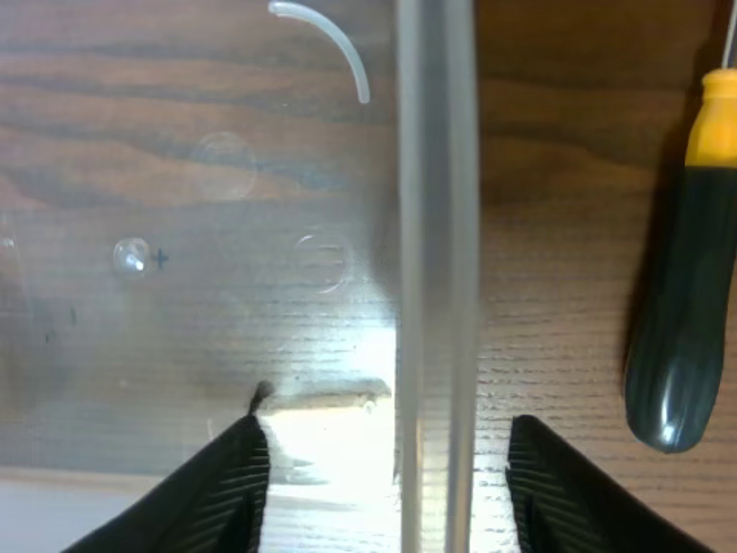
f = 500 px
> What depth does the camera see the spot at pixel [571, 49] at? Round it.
13 cm
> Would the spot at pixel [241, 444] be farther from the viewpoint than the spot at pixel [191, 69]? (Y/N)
N
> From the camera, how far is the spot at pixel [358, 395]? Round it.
16 cm
